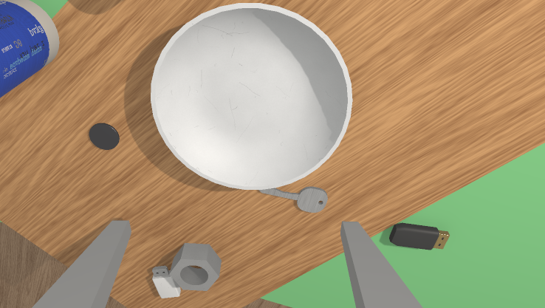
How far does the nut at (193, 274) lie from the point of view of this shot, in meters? 0.378 m, roughly.
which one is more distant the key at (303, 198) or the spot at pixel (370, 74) It's the key at (303, 198).
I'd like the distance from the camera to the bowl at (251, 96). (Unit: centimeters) That's 29.4 cm.
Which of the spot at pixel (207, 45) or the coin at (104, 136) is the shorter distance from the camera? That would be the spot at pixel (207, 45).
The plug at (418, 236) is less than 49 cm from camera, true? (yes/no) yes
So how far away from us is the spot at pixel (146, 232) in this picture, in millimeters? Somewhere near 363 mm.
